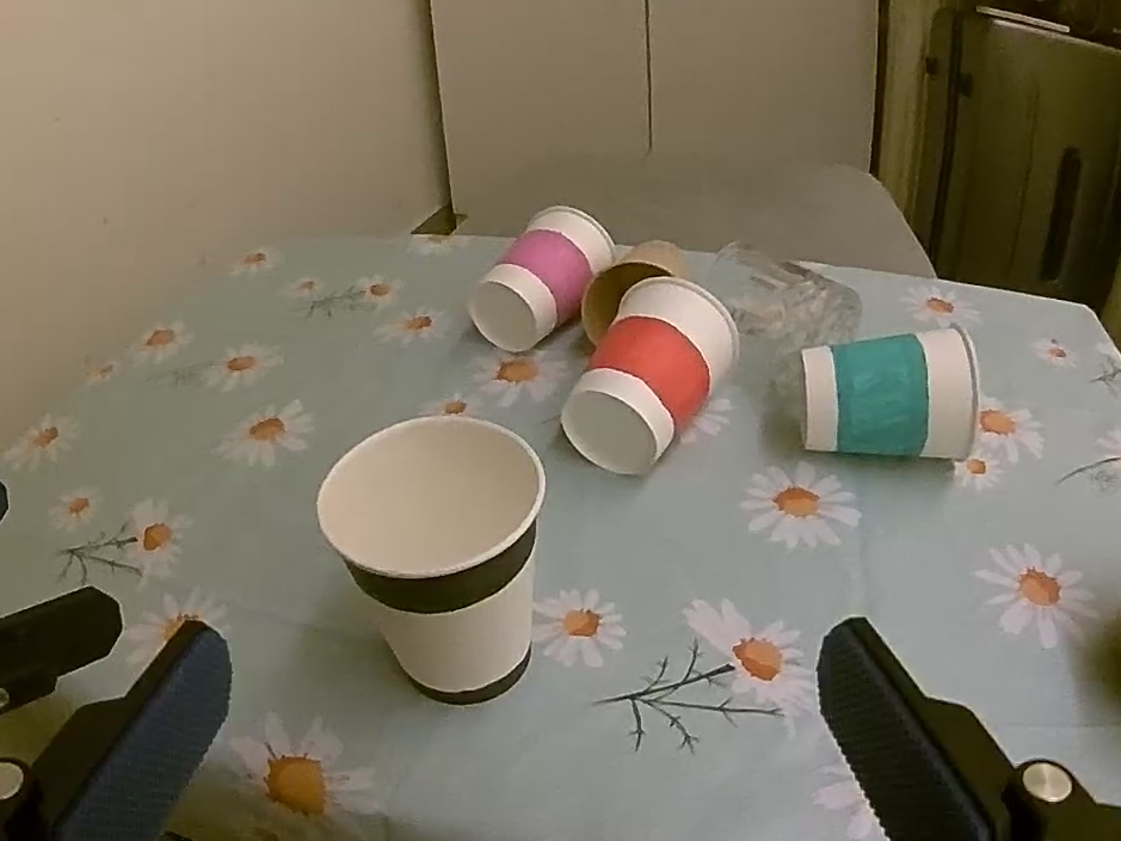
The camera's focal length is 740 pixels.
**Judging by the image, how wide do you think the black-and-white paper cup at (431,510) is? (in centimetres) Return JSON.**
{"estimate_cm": 6.4}

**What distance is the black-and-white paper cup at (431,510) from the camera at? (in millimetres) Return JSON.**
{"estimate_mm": 233}

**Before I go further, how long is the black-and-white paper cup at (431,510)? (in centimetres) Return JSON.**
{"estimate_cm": 10.0}

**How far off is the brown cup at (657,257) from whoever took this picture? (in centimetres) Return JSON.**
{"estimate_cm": 44.4}

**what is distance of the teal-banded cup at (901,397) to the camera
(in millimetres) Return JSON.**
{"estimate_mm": 326}

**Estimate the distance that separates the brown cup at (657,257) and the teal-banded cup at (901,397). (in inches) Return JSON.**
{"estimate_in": 7.1}

